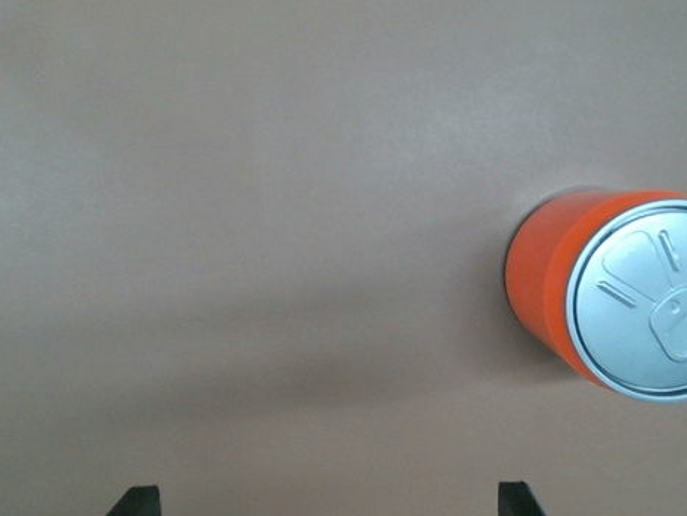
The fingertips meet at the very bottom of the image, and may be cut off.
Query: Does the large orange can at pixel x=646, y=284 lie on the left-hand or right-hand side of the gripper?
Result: Right.
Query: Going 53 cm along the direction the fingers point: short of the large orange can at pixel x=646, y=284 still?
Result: No.
